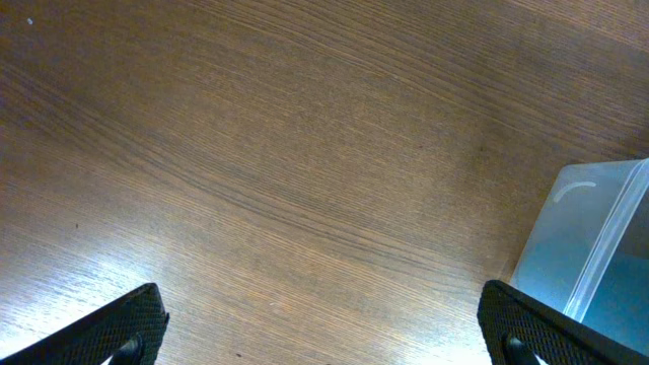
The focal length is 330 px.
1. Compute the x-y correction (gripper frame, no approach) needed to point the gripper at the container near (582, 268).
0.166 m right; 0.069 m down
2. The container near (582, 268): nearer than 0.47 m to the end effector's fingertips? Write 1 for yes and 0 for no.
1
